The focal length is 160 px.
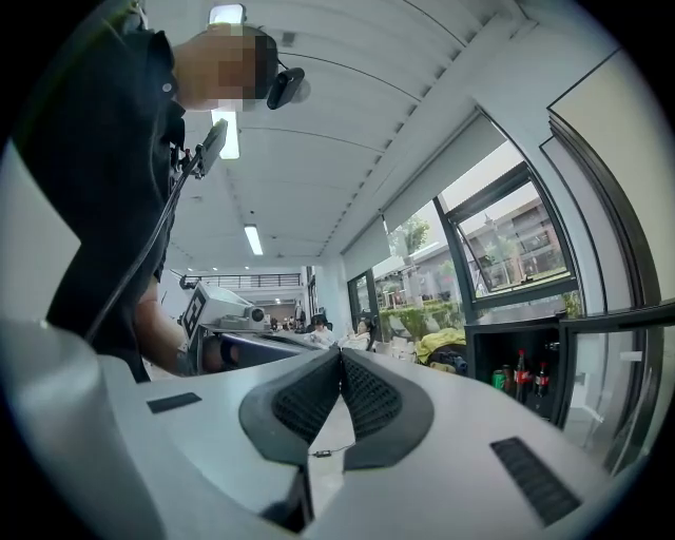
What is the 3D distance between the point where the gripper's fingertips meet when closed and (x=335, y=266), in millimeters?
3568

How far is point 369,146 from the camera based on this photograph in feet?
4.929

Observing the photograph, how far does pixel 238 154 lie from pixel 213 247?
9.340ft

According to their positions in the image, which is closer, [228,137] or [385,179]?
[228,137]

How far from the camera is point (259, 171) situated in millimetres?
1633

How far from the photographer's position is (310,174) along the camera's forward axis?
1.830 meters

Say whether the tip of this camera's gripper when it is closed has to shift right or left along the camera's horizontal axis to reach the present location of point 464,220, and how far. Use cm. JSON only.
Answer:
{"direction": "right", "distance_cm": 118.6}

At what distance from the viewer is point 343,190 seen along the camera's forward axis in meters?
2.183

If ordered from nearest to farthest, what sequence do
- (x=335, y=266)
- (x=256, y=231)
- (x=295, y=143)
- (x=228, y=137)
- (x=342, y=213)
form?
(x=228, y=137), (x=295, y=143), (x=256, y=231), (x=342, y=213), (x=335, y=266)

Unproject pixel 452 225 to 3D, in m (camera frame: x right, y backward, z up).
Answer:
(1.059, -1.281, 0.420)

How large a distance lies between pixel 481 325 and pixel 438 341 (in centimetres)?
106.3

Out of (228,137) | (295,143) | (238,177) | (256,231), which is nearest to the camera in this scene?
(228,137)

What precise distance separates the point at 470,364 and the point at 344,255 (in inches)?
129.85

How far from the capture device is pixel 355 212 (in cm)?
244.0

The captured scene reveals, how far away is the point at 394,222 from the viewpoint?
1.978 metres

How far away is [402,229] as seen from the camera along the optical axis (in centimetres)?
198.5

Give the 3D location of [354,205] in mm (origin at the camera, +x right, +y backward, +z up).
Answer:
(242, -2425, 1033)

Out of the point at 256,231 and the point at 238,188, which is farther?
the point at 256,231

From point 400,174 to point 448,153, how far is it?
1.900ft

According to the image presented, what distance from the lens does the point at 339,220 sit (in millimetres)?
2966

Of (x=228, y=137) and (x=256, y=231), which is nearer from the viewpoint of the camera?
(x=228, y=137)

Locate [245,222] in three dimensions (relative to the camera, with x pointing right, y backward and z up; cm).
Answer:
(-166.2, -250.7, 84.5)

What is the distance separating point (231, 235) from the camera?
276.8cm

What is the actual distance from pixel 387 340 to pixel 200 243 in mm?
4090

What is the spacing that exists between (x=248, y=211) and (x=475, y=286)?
306.9cm

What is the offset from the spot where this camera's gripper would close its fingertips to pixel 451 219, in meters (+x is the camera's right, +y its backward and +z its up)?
(1.061, -1.176, 0.524)

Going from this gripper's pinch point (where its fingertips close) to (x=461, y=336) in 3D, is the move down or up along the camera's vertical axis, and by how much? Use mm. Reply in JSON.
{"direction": "down", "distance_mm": 560}
